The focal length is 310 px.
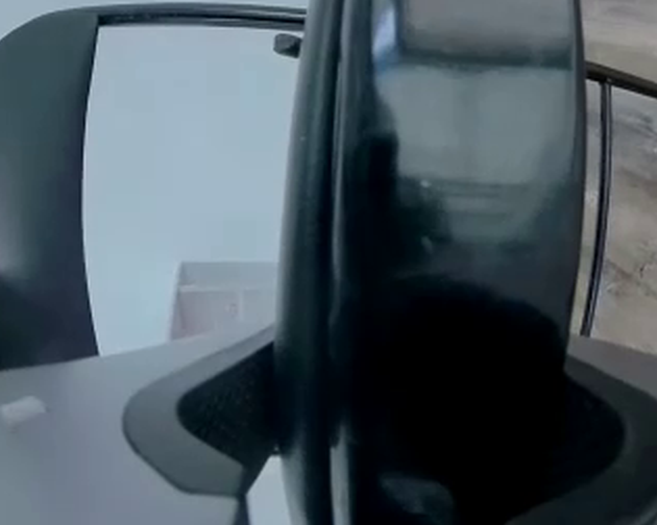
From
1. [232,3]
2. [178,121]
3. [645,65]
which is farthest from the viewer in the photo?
[178,121]

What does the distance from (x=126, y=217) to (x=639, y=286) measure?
146.2 cm

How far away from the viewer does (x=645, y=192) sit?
1.050 ft

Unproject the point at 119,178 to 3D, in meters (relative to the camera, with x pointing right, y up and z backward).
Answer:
(-0.742, 0.252, -1.028)

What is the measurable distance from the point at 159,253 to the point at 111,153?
42.4cm

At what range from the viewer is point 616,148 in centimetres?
34.8

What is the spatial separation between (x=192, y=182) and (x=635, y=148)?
4.080 ft

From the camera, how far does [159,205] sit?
1.124 m

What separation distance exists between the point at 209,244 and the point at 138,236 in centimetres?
27.3

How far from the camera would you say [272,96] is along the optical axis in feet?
3.178

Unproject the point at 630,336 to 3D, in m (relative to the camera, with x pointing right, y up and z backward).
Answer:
(0.470, -0.157, -0.380)

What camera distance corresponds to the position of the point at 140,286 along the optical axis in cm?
131.8

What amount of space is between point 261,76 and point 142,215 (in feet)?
2.199

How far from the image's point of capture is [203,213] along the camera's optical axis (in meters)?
1.186

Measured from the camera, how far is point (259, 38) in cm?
83.6

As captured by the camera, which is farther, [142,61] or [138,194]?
[138,194]

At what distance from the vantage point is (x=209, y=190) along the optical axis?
3.725 ft

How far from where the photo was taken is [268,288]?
4.625 ft

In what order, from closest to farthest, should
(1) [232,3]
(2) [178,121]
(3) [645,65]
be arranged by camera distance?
(3) [645,65] → (1) [232,3] → (2) [178,121]

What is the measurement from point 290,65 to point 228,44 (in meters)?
0.213

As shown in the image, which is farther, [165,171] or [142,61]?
[165,171]

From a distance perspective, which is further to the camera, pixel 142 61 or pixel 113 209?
pixel 113 209

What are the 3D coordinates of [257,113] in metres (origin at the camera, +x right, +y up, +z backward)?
(-0.258, 0.488, -0.995)
